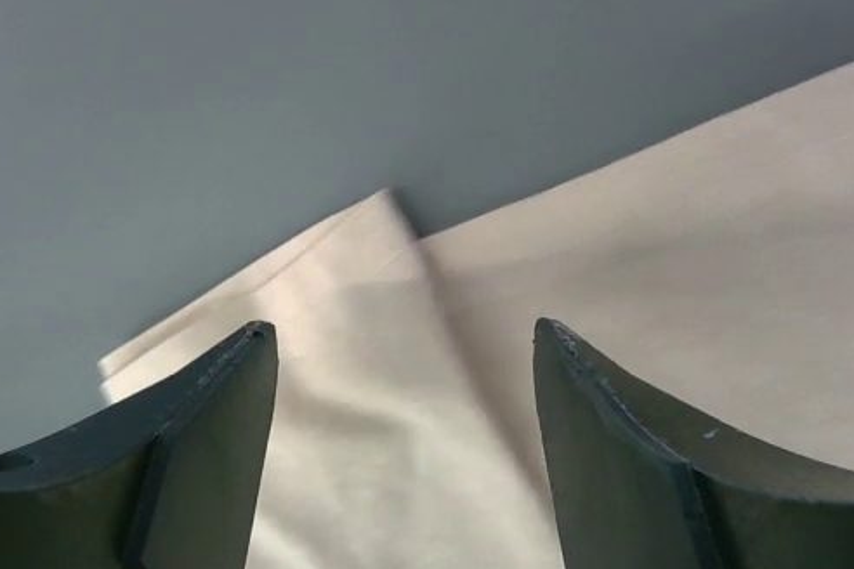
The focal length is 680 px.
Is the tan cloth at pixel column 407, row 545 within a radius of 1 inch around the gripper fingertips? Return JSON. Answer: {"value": false}
